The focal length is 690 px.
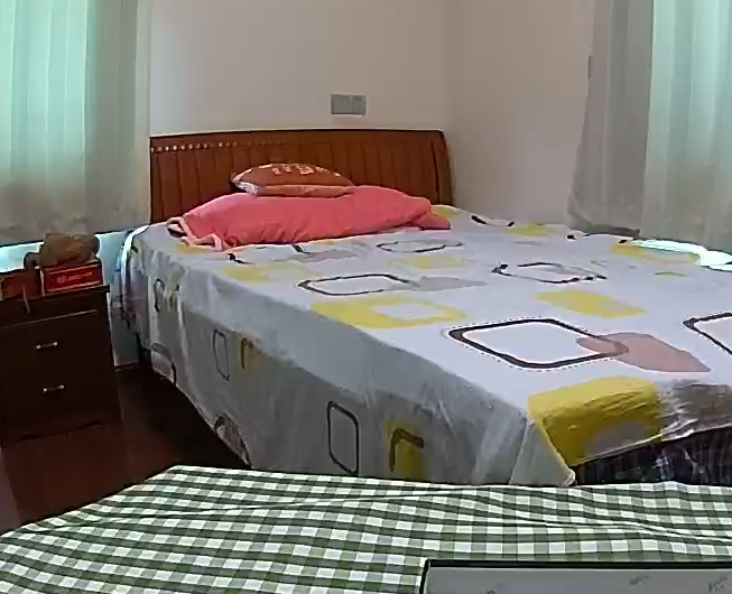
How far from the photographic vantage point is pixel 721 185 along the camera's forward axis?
1.893 metres

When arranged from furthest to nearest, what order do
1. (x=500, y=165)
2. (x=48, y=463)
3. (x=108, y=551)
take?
(x=500, y=165) > (x=48, y=463) > (x=108, y=551)

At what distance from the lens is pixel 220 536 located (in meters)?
0.624

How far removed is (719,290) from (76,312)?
1.890m

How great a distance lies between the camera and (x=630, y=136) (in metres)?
2.207

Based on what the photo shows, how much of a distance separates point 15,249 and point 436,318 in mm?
1833

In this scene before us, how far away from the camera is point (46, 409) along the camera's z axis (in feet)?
6.931

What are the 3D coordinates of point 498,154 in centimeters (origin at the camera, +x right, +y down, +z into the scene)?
(56.1, -63.7, 295.0)

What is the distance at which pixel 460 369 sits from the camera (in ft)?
2.911

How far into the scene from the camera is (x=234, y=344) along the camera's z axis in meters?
1.498

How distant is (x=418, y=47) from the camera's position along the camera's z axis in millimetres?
3112

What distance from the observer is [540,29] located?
2.634 meters

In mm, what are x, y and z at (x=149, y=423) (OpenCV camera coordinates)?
(-736, 402, 2234)

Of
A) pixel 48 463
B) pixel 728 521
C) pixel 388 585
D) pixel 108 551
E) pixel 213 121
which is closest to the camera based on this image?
pixel 388 585

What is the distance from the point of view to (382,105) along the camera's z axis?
3.080 m

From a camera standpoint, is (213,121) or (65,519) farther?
(213,121)

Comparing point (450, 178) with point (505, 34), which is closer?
point (505, 34)

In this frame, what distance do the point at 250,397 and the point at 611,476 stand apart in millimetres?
847

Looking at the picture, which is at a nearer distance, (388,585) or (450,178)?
(388,585)

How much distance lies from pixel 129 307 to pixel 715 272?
193.4 centimetres

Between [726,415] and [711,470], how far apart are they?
0.294 feet

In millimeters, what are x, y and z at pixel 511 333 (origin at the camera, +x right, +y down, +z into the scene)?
(226, 54, 1059)

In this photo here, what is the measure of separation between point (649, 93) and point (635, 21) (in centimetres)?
27.1
